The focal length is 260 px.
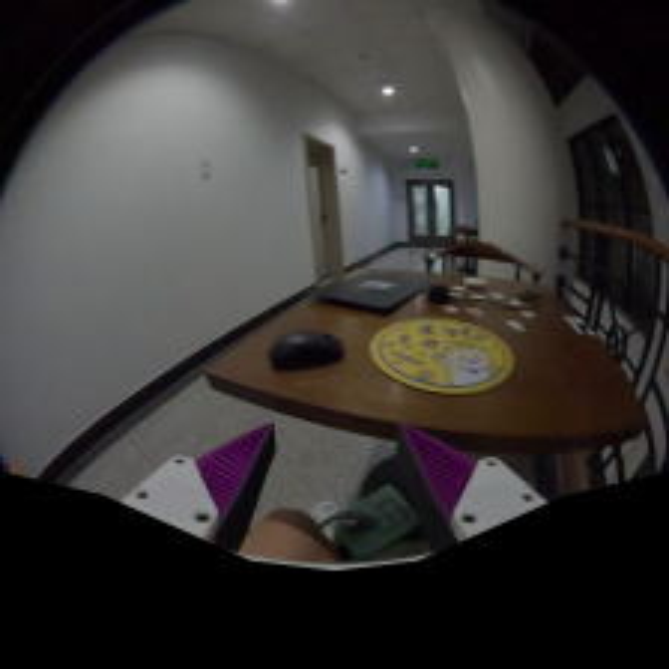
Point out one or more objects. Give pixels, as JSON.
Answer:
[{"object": "round yellow mat", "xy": [440, 356]}, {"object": "dark mouse", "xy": [306, 350]}, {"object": "laptop", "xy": [377, 291]}, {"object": "brown table", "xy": [509, 395]}]

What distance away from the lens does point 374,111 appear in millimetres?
3664
